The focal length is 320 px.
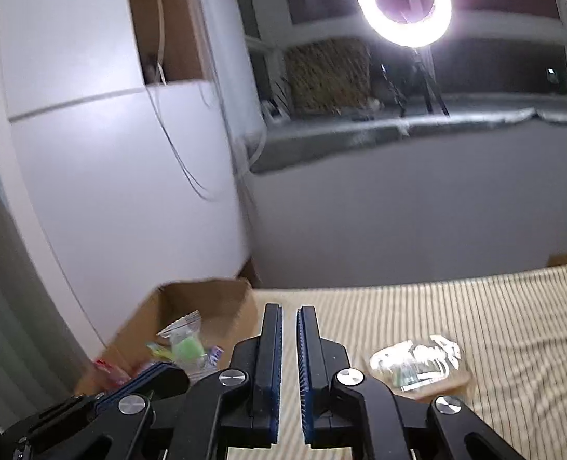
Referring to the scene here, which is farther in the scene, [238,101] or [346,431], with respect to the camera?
[238,101]

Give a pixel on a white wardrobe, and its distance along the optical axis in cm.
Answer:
(76,165), 37.9 cm

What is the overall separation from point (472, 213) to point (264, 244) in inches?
23.99

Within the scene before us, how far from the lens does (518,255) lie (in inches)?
30.17

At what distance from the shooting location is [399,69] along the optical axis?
1221mm

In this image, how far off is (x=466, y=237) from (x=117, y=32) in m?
0.958

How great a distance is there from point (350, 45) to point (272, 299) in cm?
121.4

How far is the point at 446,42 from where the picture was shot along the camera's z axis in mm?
1145

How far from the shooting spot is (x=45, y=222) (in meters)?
0.324

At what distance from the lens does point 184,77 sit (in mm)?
770

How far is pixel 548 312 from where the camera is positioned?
12.09 inches

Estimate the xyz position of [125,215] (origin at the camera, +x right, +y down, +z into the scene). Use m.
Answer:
(-0.257, -0.024, 0.478)

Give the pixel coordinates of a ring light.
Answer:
(403,1)

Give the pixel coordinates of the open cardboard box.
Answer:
(242, 300)

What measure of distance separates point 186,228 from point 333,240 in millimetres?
426

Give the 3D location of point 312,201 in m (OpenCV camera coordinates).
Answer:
(0.079, -0.077, 0.864)

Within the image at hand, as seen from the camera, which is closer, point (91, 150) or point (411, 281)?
point (91, 150)

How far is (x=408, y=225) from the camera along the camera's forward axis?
82.3 cm

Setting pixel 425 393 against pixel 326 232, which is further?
pixel 326 232

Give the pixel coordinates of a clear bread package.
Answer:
(418, 364)

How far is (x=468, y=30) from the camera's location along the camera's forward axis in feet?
3.552
